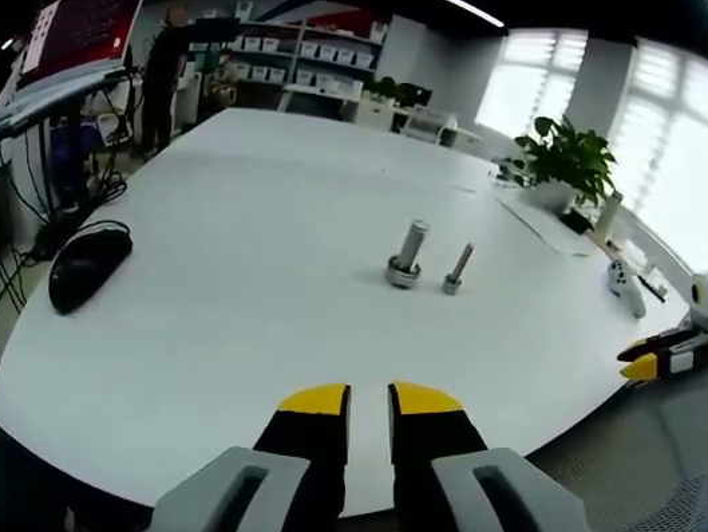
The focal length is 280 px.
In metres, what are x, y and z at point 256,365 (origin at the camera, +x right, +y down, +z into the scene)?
(-0.070, 0.070, 0.185)

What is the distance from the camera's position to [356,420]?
0.170m

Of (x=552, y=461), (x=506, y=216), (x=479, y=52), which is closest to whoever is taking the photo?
(x=552, y=461)

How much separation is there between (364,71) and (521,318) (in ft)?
19.519

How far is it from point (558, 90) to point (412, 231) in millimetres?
4366

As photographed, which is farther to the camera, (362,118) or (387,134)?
(362,118)

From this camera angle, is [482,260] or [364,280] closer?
[364,280]

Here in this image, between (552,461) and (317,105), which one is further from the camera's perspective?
(317,105)

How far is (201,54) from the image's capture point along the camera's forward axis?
2.751 m

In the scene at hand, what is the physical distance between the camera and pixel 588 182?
0.766 meters

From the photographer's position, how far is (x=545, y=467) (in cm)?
14.9

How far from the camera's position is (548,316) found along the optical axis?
1.021ft

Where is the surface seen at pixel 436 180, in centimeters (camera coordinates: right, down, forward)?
(20.4, -21.1, 65.7)

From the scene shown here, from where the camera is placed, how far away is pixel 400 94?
10.884 ft

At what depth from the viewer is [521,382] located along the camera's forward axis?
0.715 ft

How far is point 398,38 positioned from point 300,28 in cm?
199.4

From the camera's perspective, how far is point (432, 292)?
0.297m

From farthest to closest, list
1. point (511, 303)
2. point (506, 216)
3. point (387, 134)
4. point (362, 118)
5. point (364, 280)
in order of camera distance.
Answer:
point (362, 118), point (387, 134), point (506, 216), point (511, 303), point (364, 280)

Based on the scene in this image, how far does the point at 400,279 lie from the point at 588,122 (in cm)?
394.5

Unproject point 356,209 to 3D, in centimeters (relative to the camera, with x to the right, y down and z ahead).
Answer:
(0.4, -8.3, 41.4)

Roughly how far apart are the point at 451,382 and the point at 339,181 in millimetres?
389

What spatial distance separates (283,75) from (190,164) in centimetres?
560.6

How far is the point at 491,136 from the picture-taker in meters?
4.039
